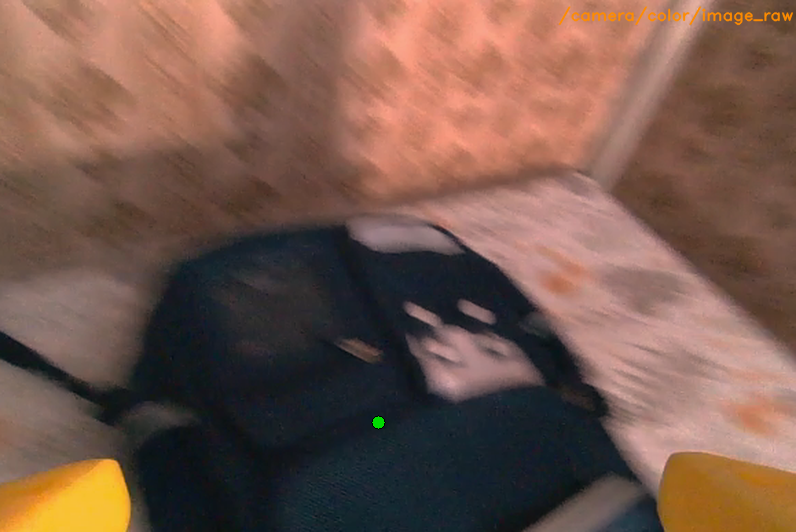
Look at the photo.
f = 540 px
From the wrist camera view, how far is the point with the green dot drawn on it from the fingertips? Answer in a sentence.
Right now, the point with the green dot drawn on it is 254mm from the gripper tips.

